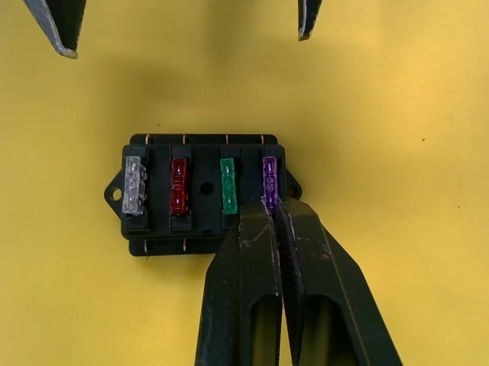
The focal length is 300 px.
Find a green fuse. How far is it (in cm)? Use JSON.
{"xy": [230, 203], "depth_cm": 10.9}
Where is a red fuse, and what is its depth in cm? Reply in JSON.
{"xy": [179, 196], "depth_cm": 10.8}
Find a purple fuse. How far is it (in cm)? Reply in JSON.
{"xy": [270, 191], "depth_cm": 10.4}
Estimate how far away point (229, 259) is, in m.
0.066
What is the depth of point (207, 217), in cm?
11.2
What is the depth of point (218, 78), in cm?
13.9
